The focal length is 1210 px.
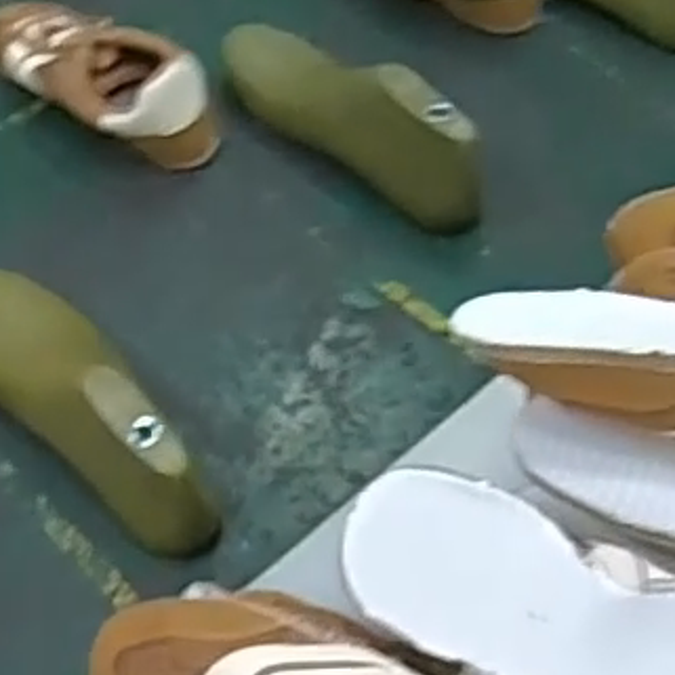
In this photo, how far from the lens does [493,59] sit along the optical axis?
3.139 ft

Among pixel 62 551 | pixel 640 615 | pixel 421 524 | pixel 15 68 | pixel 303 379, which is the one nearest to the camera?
pixel 640 615

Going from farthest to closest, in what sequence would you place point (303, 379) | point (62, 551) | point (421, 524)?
1. point (303, 379)
2. point (62, 551)
3. point (421, 524)

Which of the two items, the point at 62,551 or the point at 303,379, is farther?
the point at 303,379

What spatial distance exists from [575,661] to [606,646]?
0.038ft

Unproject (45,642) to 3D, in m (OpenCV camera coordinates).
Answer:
(-0.161, 0.169, 0.653)

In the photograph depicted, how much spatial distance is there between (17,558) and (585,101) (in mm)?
540

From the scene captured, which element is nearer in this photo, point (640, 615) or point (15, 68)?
point (640, 615)

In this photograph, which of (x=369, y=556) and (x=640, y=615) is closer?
(x=640, y=615)

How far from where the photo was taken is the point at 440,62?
959 mm

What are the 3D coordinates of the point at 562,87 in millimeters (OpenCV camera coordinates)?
(168, -189, 943)

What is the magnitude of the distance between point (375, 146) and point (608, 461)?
0.330 metres

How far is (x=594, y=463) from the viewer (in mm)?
551

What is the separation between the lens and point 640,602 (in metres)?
0.429

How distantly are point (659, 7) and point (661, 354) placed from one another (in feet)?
1.704

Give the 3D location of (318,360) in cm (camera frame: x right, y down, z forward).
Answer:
(-1.2, 1.5, 76.5)

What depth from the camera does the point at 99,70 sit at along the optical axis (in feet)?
2.804

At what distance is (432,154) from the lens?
79.3 cm

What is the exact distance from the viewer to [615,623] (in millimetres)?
428

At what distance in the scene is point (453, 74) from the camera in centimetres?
95.2

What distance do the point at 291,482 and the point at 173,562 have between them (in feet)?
0.285

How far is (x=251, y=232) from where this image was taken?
2.691ft

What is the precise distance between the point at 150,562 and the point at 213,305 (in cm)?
18.6
